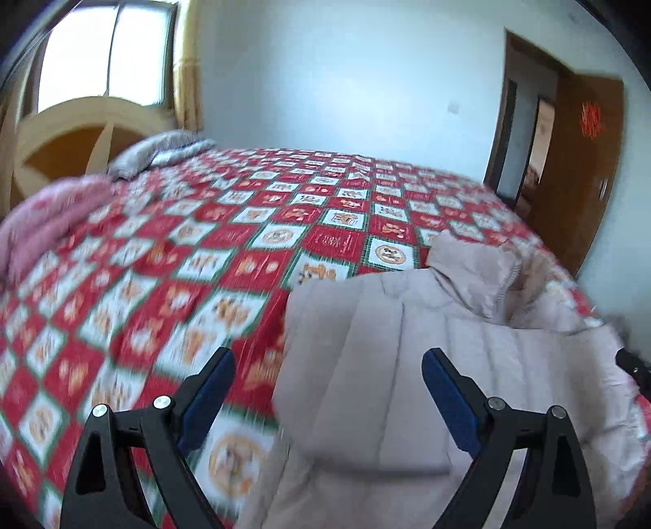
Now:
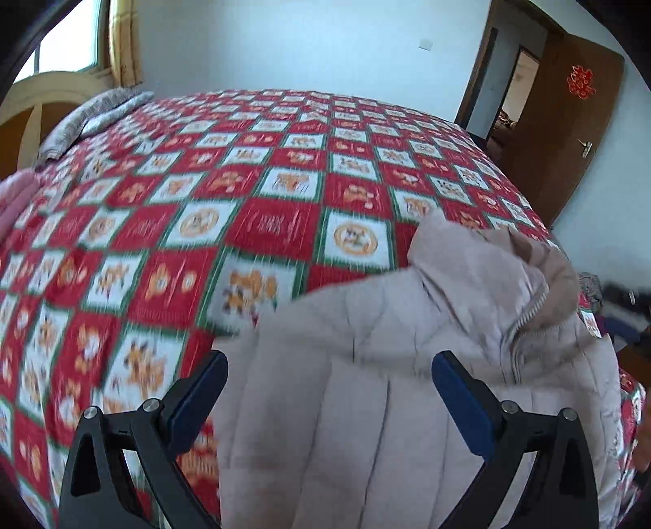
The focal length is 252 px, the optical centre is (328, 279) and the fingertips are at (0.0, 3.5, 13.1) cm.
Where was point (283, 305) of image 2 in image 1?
[339, 282]
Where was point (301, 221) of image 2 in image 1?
[352, 241]
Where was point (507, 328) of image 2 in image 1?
[496, 296]
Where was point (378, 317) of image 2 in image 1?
[403, 288]
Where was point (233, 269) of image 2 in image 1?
[305, 262]
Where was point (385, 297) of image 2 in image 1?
[409, 279]
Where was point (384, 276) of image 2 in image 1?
[408, 270]
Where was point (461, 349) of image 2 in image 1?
[463, 315]
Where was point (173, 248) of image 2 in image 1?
[258, 249]
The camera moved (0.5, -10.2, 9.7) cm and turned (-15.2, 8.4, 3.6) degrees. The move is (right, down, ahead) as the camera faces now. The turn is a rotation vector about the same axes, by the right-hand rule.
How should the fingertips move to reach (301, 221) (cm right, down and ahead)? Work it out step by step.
In image 1: (352, 241)
Lens distortion: small
Corrected for the turn = (352, 241) rotated by (15.2, -8.4, -3.6) degrees = (310, 168)
Shift in y = 168 - 221 = -53 px
Pixels from centre = 168 - 279 = -111 px
Depth = (focal length * move down - pixels from centre * move ahead) / shift = (252 * (-10.2) - (-111) * 9.7) / (-53) = (-2570.4 - (-1076.7)) / (-53) = -1493.7 / (-53) = 28.2 cm
Right of the camera ~ -3.1 cm
Down from the camera ~ -6.7 cm
Offset = (right, down, depth) - fingertips = (-3.1, -6.7, 28.2) - (0.0, 3.5, 13.1) = (-3.1, -10.2, 15.1) cm
Between the fingers? no
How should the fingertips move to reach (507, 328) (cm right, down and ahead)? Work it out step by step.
In image 1: (496, 296)
Lens distortion: too large to triangulate
Estimated depth ~ 17.6 cm
Right of the camera ~ 15.8 cm
Down from the camera ~ 4.3 cm
Offset = (right, down, depth) - fingertips = (15.8, 4.3, 17.6) - (0.0, 3.5, 13.1) = (15.8, 0.8, 4.5) cm
Between the fingers? no
